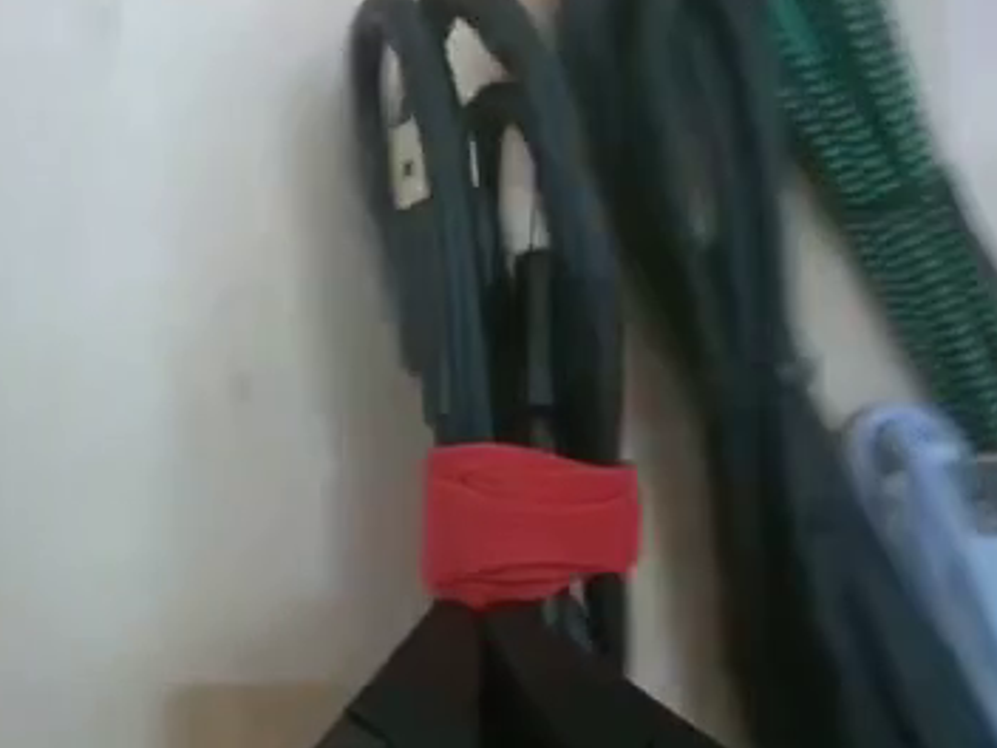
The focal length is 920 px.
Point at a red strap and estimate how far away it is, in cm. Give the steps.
Pixel: (531, 511)
Edges: (426, 527), (638, 527)
Apparent span = 638 - 426 = 212 px
True span ≈ 2.5 cm
Distance from the camera = focal length × true span / apparent span = 920 × 2.5 / 212 = 10.8 cm
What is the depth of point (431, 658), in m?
0.087
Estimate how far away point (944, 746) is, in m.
0.128
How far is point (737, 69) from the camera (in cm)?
13.0
